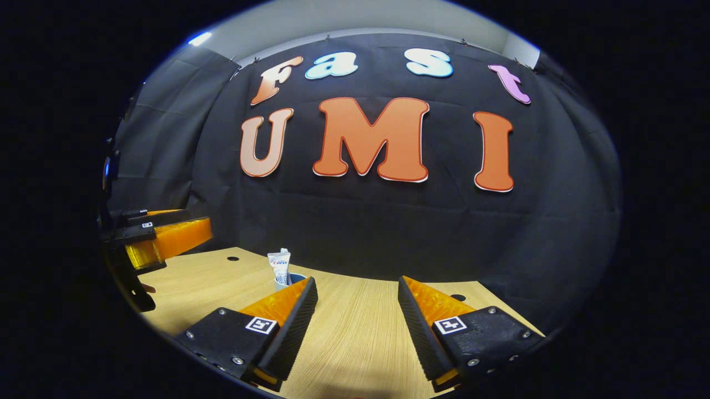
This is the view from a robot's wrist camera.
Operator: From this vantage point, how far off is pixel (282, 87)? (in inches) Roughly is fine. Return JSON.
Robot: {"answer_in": 20}
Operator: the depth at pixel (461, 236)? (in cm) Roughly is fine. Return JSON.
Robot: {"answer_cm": 44}
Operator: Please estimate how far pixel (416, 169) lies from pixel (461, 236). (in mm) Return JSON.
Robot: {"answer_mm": 255}
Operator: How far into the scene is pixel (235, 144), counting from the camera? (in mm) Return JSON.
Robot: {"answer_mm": 584}
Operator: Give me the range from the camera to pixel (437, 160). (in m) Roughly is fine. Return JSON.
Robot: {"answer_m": 0.43}
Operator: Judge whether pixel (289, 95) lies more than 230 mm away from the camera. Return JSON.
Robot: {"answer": true}
